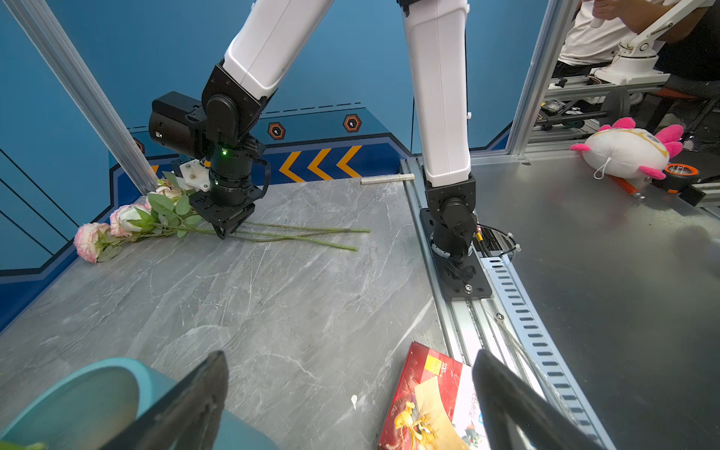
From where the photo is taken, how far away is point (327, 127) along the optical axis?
0.64m

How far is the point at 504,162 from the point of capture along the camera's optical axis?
634 millimetres

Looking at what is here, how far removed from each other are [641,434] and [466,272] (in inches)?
8.67

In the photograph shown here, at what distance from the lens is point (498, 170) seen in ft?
2.01

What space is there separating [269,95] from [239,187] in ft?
0.50

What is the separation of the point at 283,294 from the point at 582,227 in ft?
1.78

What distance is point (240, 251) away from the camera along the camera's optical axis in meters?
0.50

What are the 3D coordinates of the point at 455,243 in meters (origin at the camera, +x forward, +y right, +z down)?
(0.400, 0.166, 0.035)

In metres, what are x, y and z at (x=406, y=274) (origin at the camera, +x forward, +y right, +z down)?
(0.420, 0.092, 0.084)

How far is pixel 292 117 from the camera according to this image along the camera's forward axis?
0.63 meters

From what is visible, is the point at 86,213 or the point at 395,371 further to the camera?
the point at 86,213

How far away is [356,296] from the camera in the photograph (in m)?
0.40

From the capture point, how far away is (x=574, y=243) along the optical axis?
17.05 inches

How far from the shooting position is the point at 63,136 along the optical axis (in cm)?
55.3

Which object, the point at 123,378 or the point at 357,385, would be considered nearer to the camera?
the point at 123,378

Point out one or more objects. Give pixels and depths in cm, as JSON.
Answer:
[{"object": "pink roses", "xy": [124, 222], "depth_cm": 50.9}]

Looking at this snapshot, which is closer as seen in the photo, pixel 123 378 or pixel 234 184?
pixel 123 378

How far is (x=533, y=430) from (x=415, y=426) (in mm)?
220
